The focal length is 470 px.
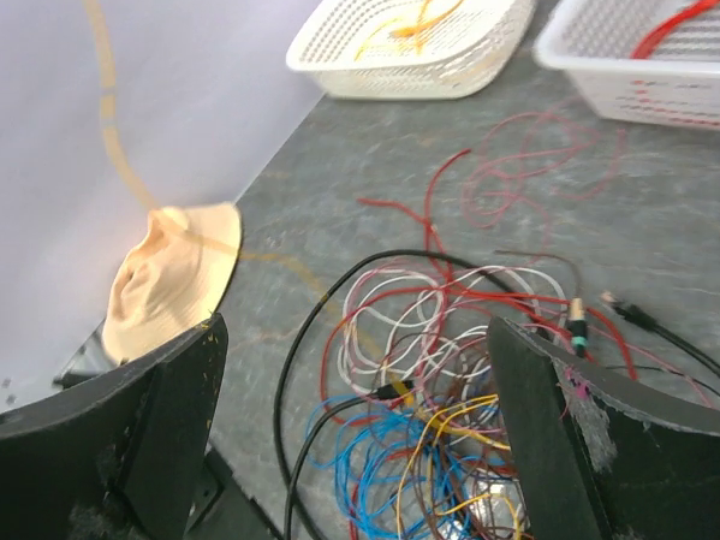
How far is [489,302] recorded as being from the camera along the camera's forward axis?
43.4cm

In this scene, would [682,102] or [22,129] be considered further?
[22,129]

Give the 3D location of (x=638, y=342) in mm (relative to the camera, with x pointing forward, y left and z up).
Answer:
(357, -214, -55)

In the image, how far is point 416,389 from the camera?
1.368ft

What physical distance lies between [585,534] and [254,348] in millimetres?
502

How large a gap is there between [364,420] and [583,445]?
0.366 metres

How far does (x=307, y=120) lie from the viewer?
2.493 ft

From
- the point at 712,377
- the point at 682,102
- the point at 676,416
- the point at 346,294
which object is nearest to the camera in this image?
the point at 676,416

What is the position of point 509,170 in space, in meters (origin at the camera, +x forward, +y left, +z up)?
(0.505, -0.161, 0.108)

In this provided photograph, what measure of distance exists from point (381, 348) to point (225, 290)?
0.884 ft

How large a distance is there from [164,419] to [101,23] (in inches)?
26.93

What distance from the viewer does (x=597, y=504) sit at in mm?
82

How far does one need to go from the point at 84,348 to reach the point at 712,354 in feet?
2.623

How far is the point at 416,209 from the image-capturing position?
541 mm

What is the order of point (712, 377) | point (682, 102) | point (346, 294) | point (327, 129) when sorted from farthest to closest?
point (327, 129)
point (346, 294)
point (682, 102)
point (712, 377)

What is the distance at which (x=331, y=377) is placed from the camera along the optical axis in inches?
18.97

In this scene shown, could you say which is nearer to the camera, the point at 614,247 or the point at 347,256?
the point at 614,247

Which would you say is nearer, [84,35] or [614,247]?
[614,247]

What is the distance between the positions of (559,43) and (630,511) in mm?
460

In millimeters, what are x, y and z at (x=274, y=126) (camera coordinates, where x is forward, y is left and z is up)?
(824, 150, 252)

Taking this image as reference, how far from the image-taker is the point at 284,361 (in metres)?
0.525

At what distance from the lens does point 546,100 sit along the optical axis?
529 millimetres

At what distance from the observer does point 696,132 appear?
0.421 m
